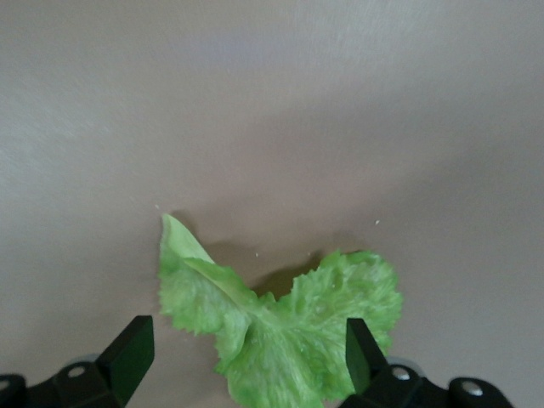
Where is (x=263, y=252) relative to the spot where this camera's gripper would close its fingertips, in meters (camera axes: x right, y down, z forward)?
(0.005, -0.031, 0.033)

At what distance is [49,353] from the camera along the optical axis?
192 millimetres

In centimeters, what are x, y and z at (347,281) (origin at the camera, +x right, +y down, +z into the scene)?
(4.3, 4.5, 19.5)

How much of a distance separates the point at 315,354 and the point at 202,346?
71mm

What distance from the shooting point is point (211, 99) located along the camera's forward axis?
0.174 m

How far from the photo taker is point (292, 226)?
0.196 metres

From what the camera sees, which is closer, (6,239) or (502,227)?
(6,239)

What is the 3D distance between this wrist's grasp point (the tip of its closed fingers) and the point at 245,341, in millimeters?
39

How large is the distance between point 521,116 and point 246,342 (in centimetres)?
21.7

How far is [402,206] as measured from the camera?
20.3 cm

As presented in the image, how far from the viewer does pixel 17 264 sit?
7.03 inches

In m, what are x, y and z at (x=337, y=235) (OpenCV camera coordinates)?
(0.039, 0.018, 0.201)

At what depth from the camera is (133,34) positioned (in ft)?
0.532

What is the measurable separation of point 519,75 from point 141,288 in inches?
10.13

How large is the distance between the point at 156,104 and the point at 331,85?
3.70 inches

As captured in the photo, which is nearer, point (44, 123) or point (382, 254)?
point (44, 123)

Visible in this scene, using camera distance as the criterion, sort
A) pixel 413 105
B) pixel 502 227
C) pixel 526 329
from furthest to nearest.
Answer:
pixel 526 329, pixel 502 227, pixel 413 105

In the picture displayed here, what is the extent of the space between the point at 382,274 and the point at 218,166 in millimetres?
116

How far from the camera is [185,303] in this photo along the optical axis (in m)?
0.189

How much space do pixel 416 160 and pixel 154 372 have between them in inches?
8.19

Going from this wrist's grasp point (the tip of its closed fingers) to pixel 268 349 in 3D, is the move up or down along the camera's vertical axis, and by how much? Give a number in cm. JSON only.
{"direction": "down", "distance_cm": 2.6}

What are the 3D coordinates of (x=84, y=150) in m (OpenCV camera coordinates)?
(-0.099, -0.029, 0.171)

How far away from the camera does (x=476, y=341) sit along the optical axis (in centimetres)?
23.4

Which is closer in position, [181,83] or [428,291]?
[181,83]

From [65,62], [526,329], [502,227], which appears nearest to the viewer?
[65,62]

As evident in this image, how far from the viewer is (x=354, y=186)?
0.195m

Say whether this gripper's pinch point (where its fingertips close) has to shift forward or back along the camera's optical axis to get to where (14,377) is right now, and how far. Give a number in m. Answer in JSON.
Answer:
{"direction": "back", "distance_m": 0.065}
